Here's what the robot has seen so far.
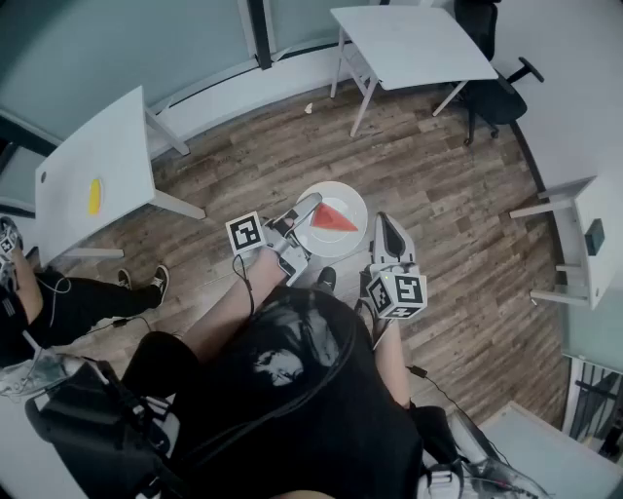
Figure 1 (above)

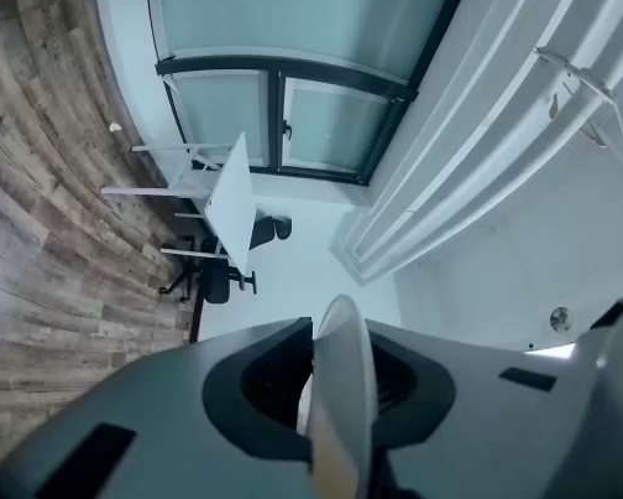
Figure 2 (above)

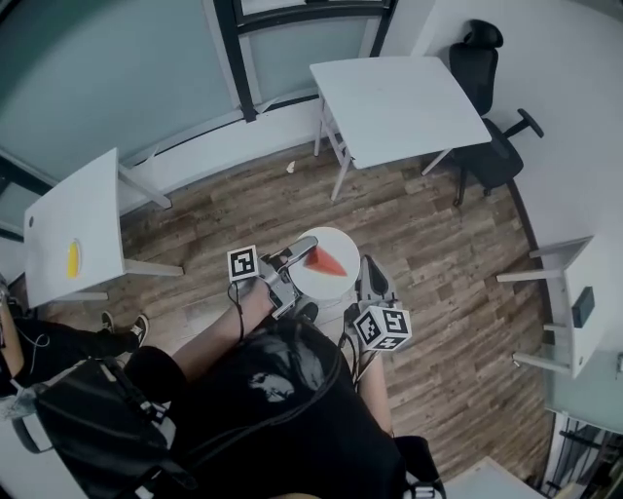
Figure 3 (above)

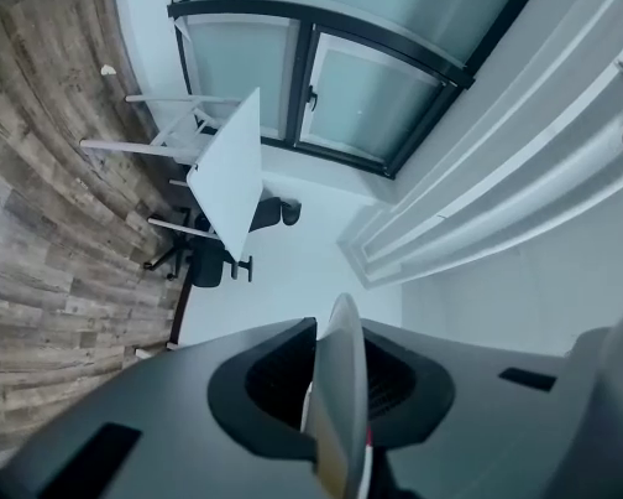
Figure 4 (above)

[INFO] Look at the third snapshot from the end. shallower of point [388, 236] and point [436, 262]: point [388, 236]
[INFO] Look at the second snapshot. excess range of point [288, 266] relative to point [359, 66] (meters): 1.4
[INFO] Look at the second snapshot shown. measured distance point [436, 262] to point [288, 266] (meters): 2.1
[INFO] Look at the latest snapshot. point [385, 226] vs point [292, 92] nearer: point [292, 92]
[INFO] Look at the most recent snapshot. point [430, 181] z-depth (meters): 1.0
